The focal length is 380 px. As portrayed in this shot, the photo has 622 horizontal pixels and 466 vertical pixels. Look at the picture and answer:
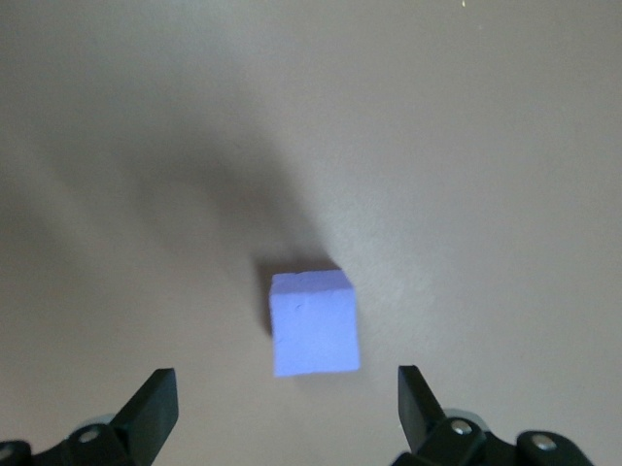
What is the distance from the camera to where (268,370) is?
31.7cm

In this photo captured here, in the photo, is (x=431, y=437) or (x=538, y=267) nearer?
(x=431, y=437)

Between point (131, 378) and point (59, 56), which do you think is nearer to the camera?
point (59, 56)

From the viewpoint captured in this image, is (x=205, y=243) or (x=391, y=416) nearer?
(x=205, y=243)

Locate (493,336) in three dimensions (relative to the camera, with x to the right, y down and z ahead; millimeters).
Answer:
(157, 89, 325)

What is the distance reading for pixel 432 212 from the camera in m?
0.311

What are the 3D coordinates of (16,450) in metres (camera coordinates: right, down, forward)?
(-0.076, 0.055, 0.095)

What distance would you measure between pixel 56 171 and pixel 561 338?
1.454 ft

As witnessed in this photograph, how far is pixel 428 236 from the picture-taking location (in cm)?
31.3

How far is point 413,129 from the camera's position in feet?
0.991

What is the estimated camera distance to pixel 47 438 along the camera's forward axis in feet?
1.021

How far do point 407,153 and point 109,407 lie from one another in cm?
32.4

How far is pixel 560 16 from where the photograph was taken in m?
0.299

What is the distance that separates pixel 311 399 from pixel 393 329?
92mm

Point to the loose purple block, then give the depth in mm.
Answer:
(313,323), 257 mm

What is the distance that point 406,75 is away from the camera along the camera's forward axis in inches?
11.70

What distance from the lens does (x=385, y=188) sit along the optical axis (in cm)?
30.6

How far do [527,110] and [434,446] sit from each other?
0.299 meters
